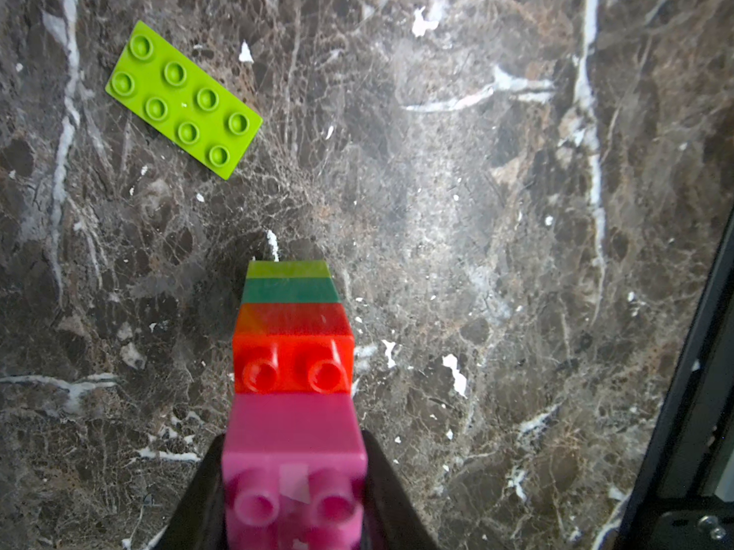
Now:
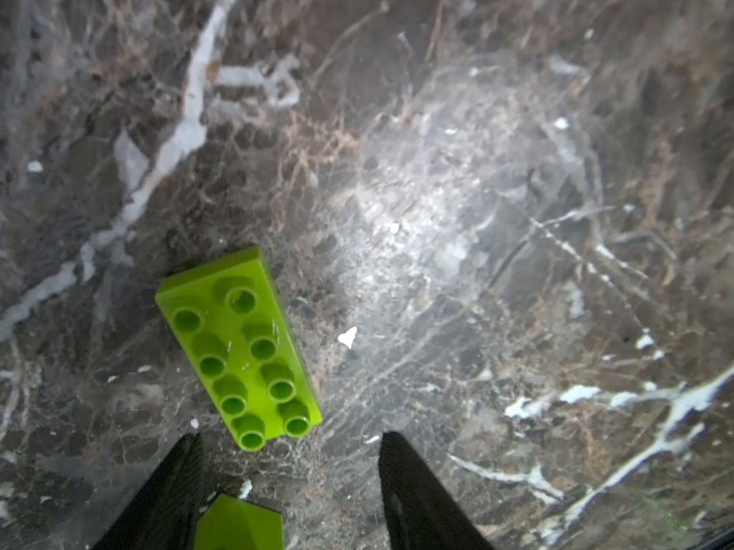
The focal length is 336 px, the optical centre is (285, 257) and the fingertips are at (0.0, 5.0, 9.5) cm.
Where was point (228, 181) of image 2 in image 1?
out of view
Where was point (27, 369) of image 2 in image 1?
[85, 215]
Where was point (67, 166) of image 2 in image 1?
[31, 54]
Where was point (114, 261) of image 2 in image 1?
[84, 99]
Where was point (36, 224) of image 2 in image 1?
[38, 104]
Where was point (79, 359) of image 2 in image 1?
[107, 187]
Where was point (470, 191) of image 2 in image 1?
out of view
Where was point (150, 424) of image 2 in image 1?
[175, 216]
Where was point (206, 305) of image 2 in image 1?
[128, 67]
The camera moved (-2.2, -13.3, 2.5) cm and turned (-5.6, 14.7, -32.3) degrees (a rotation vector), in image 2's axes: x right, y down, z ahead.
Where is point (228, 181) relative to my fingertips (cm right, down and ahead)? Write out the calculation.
In image 1: out of view, so can't triangulate
Depth by eye ≈ 9.2 cm
Right of the camera = (x - centre x) × depth / focal length = (228 - 285) × 9.2 / 336 = -1.6 cm
Down from the camera = (y - centre y) × depth / focal length = (181 - 257) × 9.2 / 336 = -2.1 cm
From the fingertips = (right, down, depth) - fingertips = (-1.6, -2.1, 9.2) - (0.0, 5.0, 9.5) = (-1.6, -7.1, -0.3) cm
If I closed now, would that point be between the fingertips? no
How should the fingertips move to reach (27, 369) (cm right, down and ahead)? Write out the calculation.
In image 1: (85, 215)
Lens distortion: small
With the camera's turn undone = (85, 215) rotated by (5.6, -14.7, 32.3) degrees = (21, 17)
Shift in y = 17 - 369 = -352 px
Pixels from centre = 17 - 257 = -240 px
Depth = (focal length × move down - pixels from centre × move ahead) / shift = (336 × (-13.3) - (-240) × 2.5) / (-352) = (-4468.8 - (-600)) / (-352) = -3868.8 / (-352) = 11.0 cm
Right of the camera ≈ -8.5 cm
Down from the camera ≈ 3.5 cm
From the fingertips = (right, down, depth) - fingertips = (-8.5, 3.5, 11.0) - (0.0, 5.0, 9.5) = (-8.5, -1.5, 1.5) cm
If I closed now, would that point be between the fingertips? no
